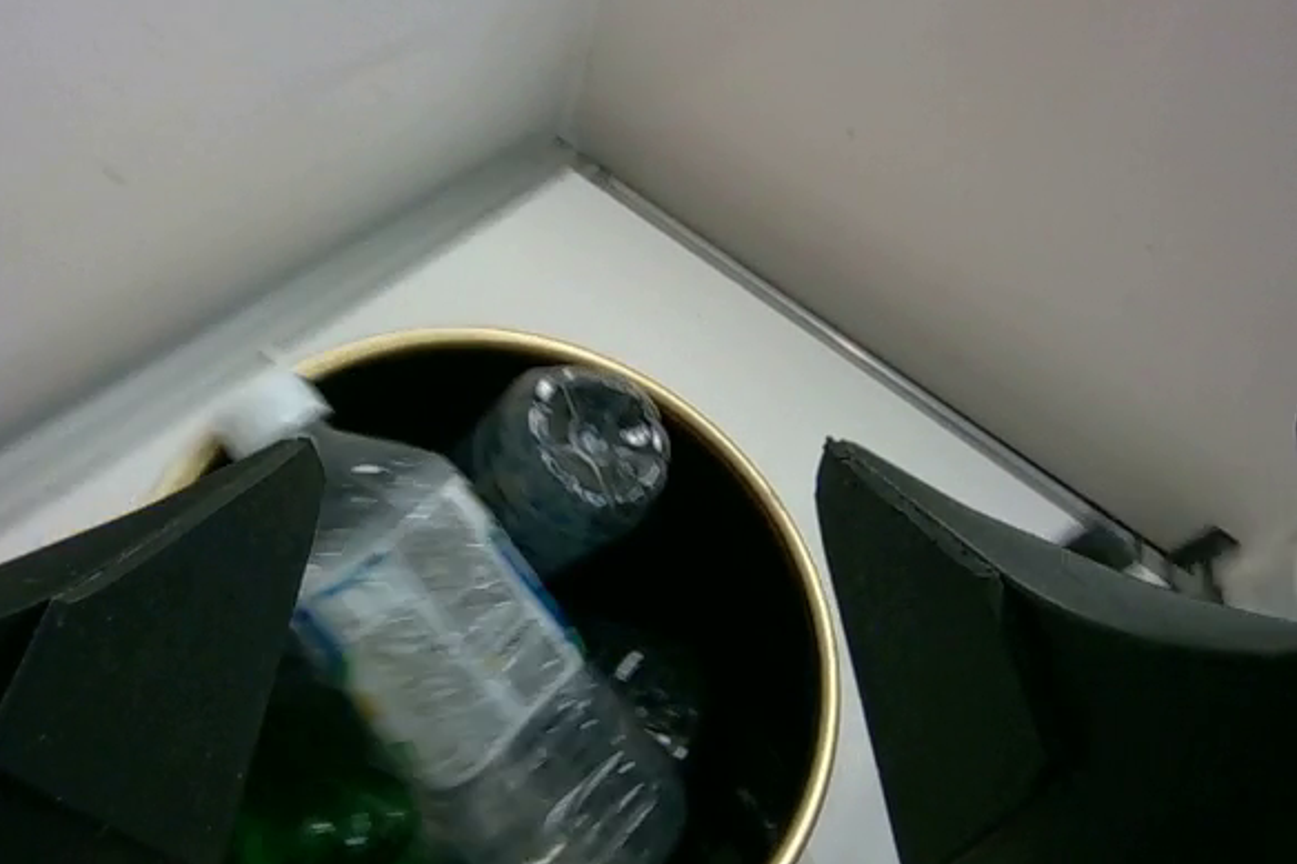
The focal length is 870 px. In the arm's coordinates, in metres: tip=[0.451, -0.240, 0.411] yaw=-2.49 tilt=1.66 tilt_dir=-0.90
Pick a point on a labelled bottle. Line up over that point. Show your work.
Labelled bottle: pixel (447, 674)
Where the gripper would land: (460, 773)
Offset right in the image ≈ -0.008 m
Offset up in the image ≈ 0.020 m
Image right, in the arm's axes = (cos(yaw), sin(yaw)) = (cos(-2.49), sin(-2.49)) = (-0.795, -0.606)
Image up, in the arm's axes = (-sin(yaw), cos(yaw)) = (0.606, -0.795)
Move = offset right · image right + offset up · image up = -0.008 · (-0.795, -0.606) + 0.020 · (0.606, -0.795) = (0.018, -0.011) m
Target = tip + move = (0.451, -0.240) + (0.018, -0.011) = (0.469, -0.251) m
Length of the move = √(0.018² + (-0.011)²) = 0.021 m
Lined up already (within 0.02 m)? 0.021 ≥ 0.02, so no
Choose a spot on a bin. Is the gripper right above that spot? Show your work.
Bin: pixel (809, 596)
Where the gripper would land: (460, 773)
Offset right in the image ≈ 0.114 m
Offset up in the image ≈ 0.062 m
Image right, in the arm's axes = (cos(yaw), sin(yaw)) = (cos(-2.49), sin(-2.49)) = (-0.795, -0.606)
Image up, in the arm's axes = (-sin(yaw), cos(yaw)) = (0.606, -0.795)
Move = offset right · image right + offset up · image up = 0.114 · (-0.795, -0.606) + 0.062 · (0.606, -0.795) = (-0.053, -0.118) m
Target = tip + move = (0.451, -0.240) + (-0.053, -0.118) = (0.398, -0.358) m
Length of the move = √((-0.053)² + (-0.118)²) = 0.129 m
Lined up (within 0.02 m)? 0.129 ≥ 0.02, so no
